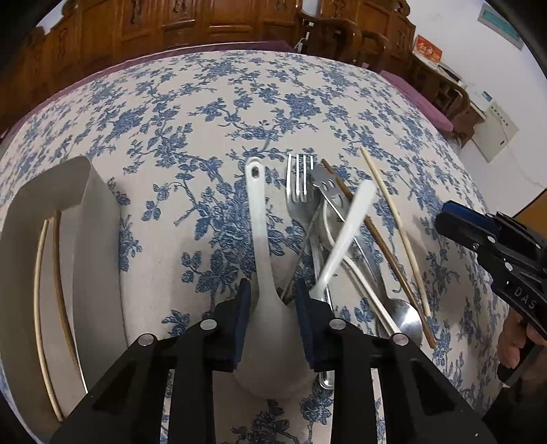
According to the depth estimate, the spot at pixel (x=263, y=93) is 246 millimeters from the camera.
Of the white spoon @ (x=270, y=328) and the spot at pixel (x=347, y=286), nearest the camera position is the white spoon @ (x=270, y=328).
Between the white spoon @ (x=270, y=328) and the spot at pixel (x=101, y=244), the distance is 118 millimeters.
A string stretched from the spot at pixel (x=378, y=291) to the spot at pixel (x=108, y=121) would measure 367 millimeters.
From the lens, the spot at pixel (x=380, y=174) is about 207 millimeters away.
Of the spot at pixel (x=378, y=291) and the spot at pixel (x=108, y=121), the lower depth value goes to the spot at pixel (x=378, y=291).
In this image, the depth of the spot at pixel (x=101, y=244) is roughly 100 millimeters.
